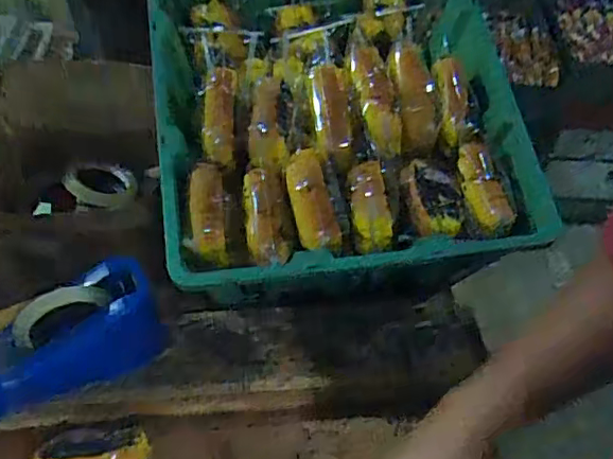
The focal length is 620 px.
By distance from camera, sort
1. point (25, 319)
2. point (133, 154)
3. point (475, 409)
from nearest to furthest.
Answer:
1. point (475, 409)
2. point (25, 319)
3. point (133, 154)

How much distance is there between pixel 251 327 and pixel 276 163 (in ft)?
0.611

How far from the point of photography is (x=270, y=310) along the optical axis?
0.709m

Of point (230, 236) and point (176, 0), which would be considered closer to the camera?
point (230, 236)

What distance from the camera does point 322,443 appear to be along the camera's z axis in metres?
0.655

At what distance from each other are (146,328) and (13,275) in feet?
0.758

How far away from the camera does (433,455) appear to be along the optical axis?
432 millimetres

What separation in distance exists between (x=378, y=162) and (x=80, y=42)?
6.249ft

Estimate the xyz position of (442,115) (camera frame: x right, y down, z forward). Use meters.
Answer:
(0.154, -0.129, 0.697)

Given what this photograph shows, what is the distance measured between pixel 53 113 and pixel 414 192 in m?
0.515

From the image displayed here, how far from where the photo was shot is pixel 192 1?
2.725 ft

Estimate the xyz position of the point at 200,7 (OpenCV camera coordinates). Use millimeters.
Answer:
(-145, -305, 848)

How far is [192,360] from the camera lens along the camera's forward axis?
25.97 inches

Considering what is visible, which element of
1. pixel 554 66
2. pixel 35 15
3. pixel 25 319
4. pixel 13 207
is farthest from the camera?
pixel 35 15

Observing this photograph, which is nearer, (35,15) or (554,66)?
(554,66)

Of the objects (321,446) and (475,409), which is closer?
(475,409)

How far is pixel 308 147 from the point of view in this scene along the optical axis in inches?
25.58

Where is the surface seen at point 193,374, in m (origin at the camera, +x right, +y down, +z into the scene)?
(-0.120, 0.154, 0.652)

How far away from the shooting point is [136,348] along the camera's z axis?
0.639 m

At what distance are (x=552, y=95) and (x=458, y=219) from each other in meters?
1.118

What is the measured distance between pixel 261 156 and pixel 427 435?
34.2 centimetres

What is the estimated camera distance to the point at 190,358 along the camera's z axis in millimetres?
661

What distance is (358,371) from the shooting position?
0.668 metres
